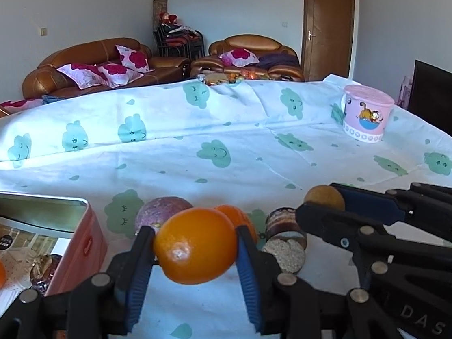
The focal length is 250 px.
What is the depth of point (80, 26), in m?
2.458
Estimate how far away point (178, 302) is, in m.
0.156
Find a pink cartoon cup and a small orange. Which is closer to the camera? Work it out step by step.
Pink cartoon cup: pixel (366, 107), depth ≈ 34.1 cm
Small orange: pixel (195, 246), depth ≈ 10.0 cm
Depths: 10.0 < 34.1
Closer: small orange
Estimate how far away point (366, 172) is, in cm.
28.8
